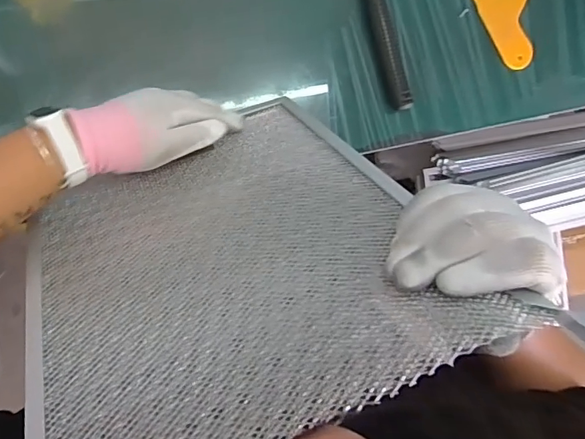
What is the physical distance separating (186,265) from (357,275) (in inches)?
4.67

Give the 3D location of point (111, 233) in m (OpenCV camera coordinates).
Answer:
(-0.145, 0.011, 0.356)

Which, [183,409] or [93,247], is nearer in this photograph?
[183,409]

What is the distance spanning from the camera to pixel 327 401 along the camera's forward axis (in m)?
0.238

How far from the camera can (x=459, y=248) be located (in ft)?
0.870

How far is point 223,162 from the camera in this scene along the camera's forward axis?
0.422 m

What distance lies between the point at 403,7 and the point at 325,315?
0.839 meters

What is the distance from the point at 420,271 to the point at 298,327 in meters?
0.075

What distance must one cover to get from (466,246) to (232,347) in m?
0.139

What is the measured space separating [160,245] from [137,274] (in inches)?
1.18

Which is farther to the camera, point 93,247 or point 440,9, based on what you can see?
point 440,9

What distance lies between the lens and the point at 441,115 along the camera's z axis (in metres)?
0.988

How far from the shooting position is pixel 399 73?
1.746 ft

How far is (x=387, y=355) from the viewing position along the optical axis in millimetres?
249

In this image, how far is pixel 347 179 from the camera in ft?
1.224

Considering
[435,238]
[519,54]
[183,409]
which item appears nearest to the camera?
[183,409]

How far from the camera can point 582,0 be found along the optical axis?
661mm

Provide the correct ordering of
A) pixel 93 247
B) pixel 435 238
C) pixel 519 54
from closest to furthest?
pixel 435 238, pixel 93 247, pixel 519 54

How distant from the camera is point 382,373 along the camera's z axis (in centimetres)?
24.1

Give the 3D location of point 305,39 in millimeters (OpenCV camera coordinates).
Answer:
(24, -451, 1201)

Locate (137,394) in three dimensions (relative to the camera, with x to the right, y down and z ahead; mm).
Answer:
(-89, 100, 256)

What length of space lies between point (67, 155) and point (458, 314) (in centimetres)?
28.8

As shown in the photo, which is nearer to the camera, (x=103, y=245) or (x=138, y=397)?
(x=138, y=397)
